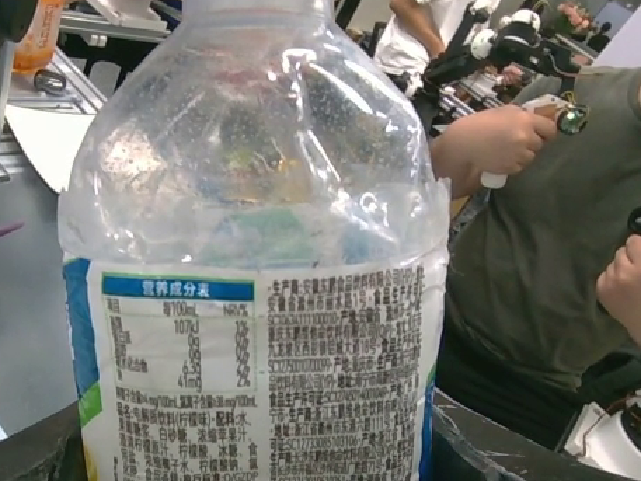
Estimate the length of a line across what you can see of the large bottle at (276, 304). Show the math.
True size ≈ 5.7 cm
Edges: (69, 304), (442, 304)
Size in the image = 442 − 69 = 373 px
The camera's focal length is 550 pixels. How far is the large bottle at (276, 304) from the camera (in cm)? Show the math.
Depth = focal length × true size ÷ size in the image = 550 × 5.7 ÷ 373 = 8.4 cm
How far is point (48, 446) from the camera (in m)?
0.089
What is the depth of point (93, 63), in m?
1.334
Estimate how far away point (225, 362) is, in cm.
8.0
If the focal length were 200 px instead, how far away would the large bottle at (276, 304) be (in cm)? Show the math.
Depth = focal length × true size ÷ size in the image = 200 × 5.7 ÷ 373 = 3.1 cm
